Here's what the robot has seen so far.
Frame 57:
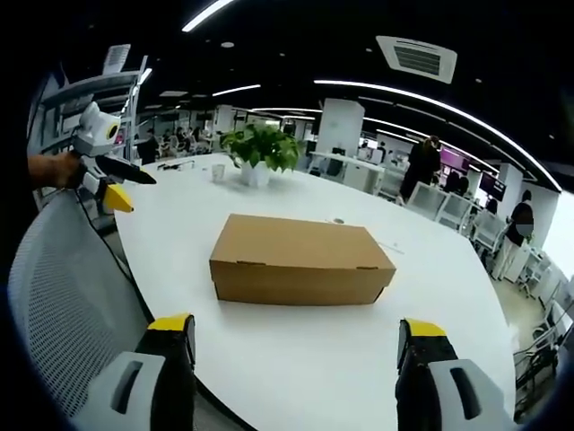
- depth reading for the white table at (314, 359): 0.220 m.
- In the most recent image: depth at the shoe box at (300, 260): 0.272 m.
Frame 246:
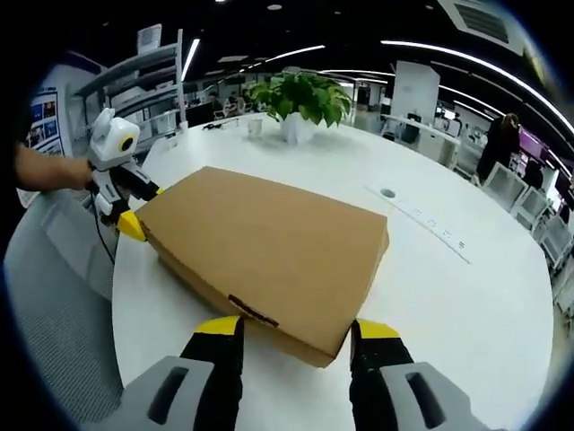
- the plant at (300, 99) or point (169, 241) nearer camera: Point (169, 241).
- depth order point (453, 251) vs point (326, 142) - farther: Point (326, 142).
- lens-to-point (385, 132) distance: 3.752 m.
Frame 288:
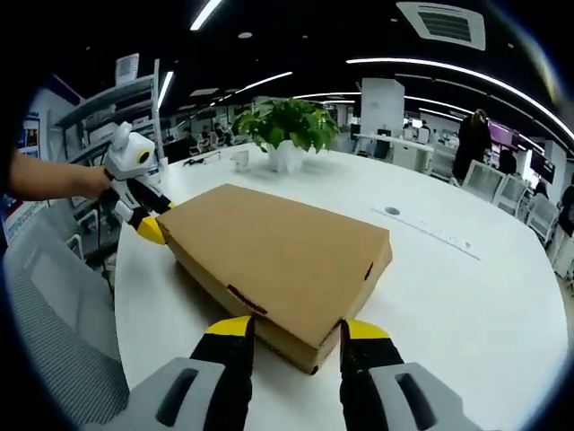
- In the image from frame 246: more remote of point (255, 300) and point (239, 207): Point (239, 207).
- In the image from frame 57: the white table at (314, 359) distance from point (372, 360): 0.091 m.
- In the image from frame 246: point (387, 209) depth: 0.360 m.
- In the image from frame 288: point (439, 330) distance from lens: 0.162 m.
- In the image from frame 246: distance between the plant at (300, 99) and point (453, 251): 0.618 m.
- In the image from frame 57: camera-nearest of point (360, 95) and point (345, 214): Point (345, 214).
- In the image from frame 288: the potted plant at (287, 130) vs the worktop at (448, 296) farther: The potted plant.
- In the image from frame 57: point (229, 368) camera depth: 0.187 m.
